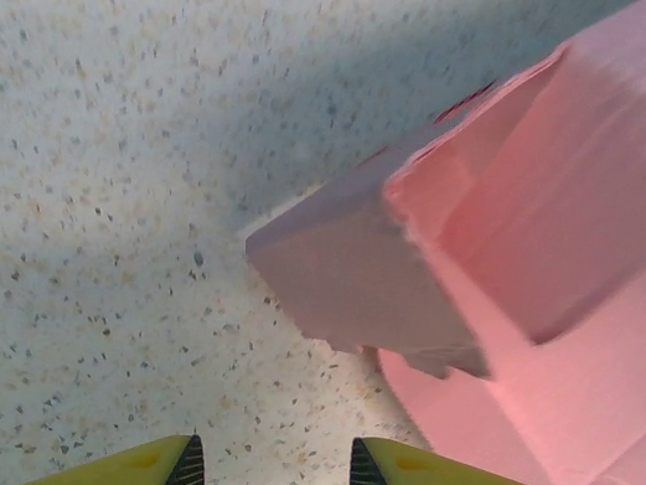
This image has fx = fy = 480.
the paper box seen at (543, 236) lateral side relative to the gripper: Right.
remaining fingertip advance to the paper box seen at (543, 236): 28 millimetres.
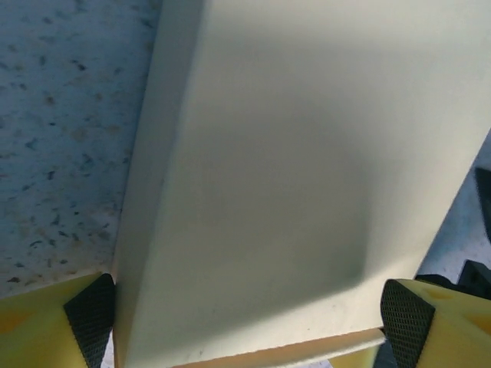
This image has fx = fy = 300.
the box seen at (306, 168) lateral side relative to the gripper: Right.
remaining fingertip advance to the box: 6 millimetres.
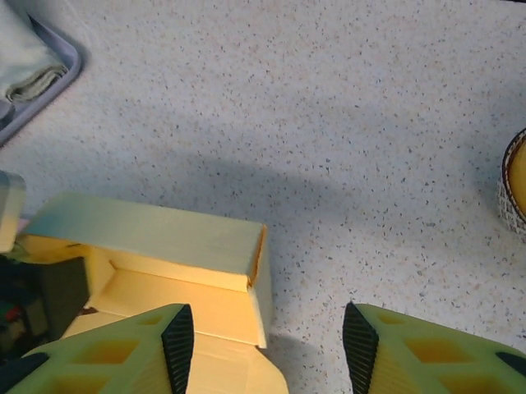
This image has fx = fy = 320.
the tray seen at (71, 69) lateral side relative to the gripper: Left.
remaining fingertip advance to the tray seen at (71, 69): 364 millimetres.
